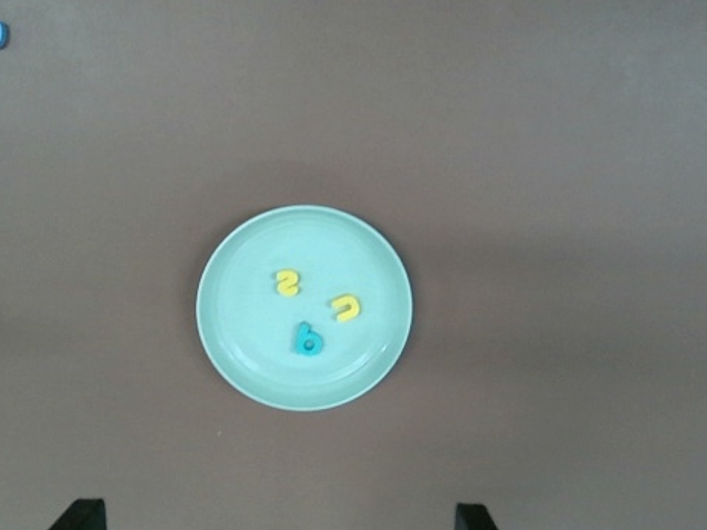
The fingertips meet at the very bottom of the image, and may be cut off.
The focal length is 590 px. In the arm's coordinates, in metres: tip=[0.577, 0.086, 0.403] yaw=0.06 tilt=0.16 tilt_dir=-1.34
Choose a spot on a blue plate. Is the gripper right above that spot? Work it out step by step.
Blue plate: pixel (306, 299)
Where the gripper would land: (296, 250)
Gap right in the image ≈ 0.008 m
Gap up in the image ≈ -0.048 m
Image right, in the arm's axes = (cos(yaw), sin(yaw)) = (cos(0.06), sin(0.06)) = (0.998, 0.060)
Image up, in the arm's axes = (-sin(yaw), cos(yaw)) = (-0.060, 0.998)
Move = gap right * image right + gap up * image up = 0.008 * (0.998, 0.060) + (-0.048) * (-0.060, 0.998) = (0.011, -0.047) m
New position = tip + move = (0.577, 0.086) + (0.011, -0.047) = (0.588, 0.039) m
Distance to move = sqrt(0.011^2 + (-0.047)^2) = 0.048 m
Lined up (within 0.02 m)? 0.048 >= 0.02, so no
